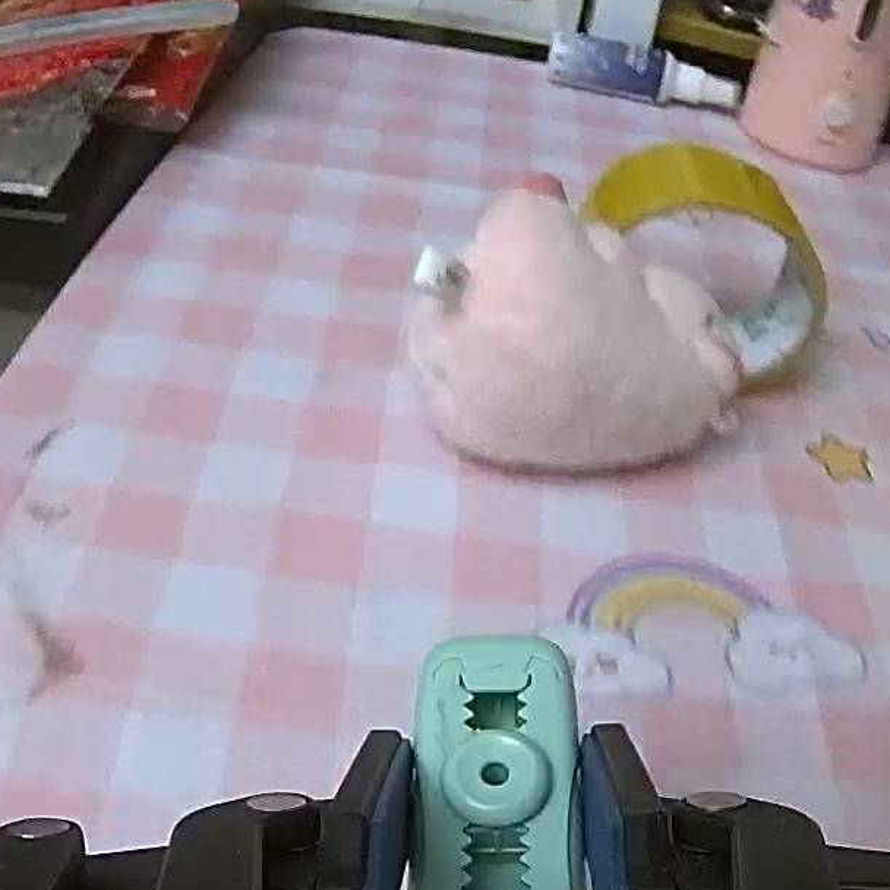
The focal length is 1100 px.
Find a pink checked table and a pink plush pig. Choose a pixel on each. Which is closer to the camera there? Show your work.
Pink checked table: pixel (237, 416), depth ≈ 36.1 cm
Pink plush pig: pixel (574, 343), depth ≈ 31.9 cm
Comparison: 31.9 < 36.1
Answer: pink plush pig
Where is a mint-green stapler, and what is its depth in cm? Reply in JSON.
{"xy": [492, 840], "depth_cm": 12.8}
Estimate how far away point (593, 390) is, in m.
0.327
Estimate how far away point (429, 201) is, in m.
0.501
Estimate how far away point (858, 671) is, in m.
0.321
